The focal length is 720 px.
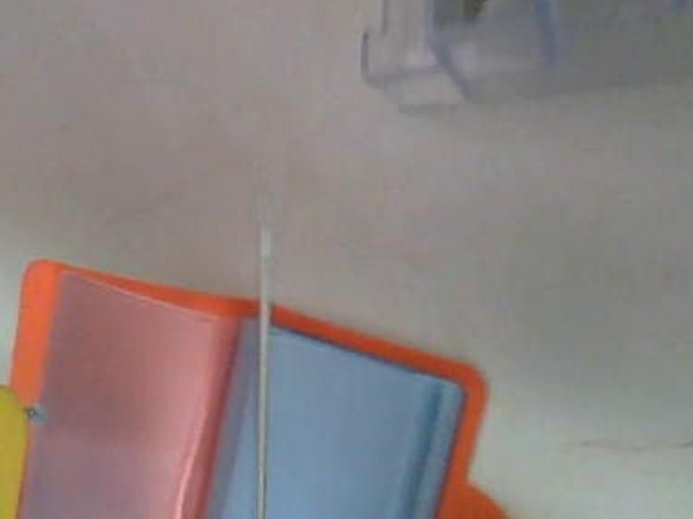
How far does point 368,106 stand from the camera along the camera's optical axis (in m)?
0.207

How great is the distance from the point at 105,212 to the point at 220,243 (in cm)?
5.6

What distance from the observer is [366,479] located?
0.196 m

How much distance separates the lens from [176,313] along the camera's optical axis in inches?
8.91

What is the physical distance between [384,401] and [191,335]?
67mm

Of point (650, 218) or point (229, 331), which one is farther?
point (229, 331)

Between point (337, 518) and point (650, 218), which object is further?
point (337, 518)

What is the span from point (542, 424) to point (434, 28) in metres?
0.105

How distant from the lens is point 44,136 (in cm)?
27.5

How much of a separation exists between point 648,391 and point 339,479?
0.270 feet

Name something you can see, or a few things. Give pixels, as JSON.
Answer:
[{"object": "clear rack", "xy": [545, 13]}]

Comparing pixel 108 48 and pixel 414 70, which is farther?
pixel 108 48

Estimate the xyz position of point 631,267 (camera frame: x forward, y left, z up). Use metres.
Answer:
(0.173, -0.064, -0.002)

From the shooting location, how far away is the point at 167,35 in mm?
244

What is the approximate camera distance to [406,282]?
0.199 metres

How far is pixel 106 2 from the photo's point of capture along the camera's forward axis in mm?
259

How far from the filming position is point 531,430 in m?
0.182

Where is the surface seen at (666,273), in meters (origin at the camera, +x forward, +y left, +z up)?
(0.170, -0.070, -0.004)
